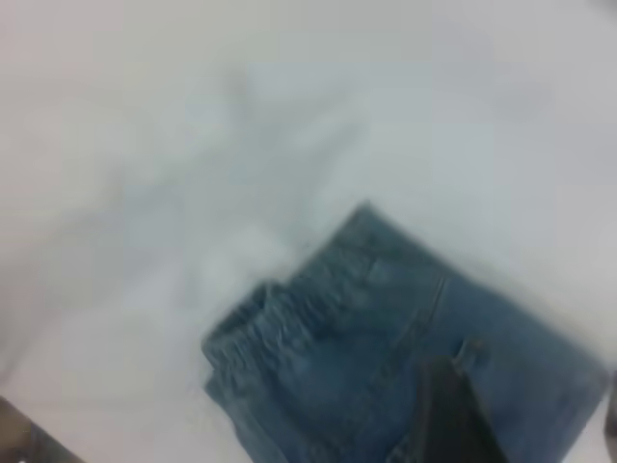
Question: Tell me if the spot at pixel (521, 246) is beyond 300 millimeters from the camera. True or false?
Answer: true

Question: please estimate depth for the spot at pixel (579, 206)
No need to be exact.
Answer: 500 millimeters

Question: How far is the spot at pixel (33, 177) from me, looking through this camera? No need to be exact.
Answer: 506 millimeters

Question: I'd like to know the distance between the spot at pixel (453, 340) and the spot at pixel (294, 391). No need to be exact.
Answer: 134 millimeters

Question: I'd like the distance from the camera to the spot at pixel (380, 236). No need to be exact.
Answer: 495 millimeters

